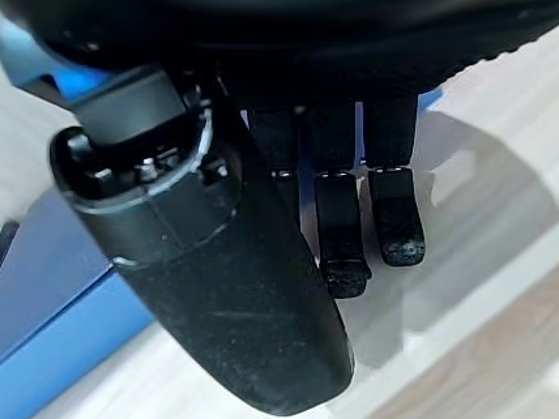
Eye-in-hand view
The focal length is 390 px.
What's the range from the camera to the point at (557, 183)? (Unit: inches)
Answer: Estimated at 4.8 in.
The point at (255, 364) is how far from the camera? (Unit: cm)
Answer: Somewhere near 7.1 cm.
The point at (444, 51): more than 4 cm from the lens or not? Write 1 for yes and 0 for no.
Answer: 1
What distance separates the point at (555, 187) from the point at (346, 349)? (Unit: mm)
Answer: approx 89 mm
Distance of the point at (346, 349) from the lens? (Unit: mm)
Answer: I'd say 83 mm.
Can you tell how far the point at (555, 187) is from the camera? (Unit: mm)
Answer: Looks like 122 mm.
